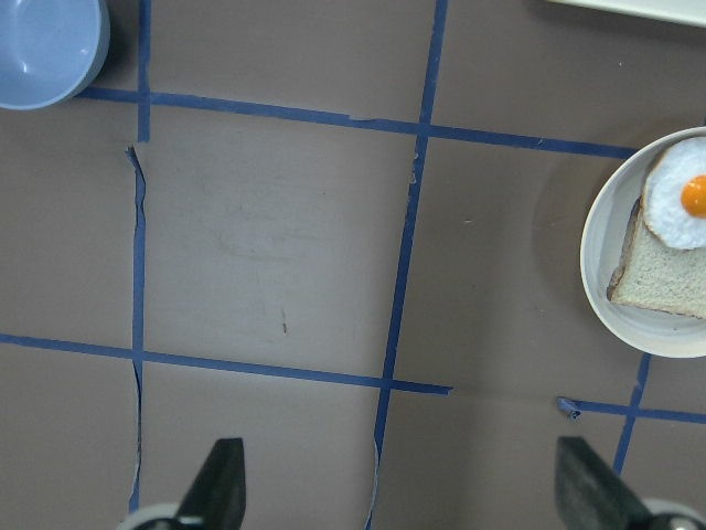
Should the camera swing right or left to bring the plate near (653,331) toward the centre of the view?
right
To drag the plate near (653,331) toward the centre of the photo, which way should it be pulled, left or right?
left
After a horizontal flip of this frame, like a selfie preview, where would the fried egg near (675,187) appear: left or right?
left
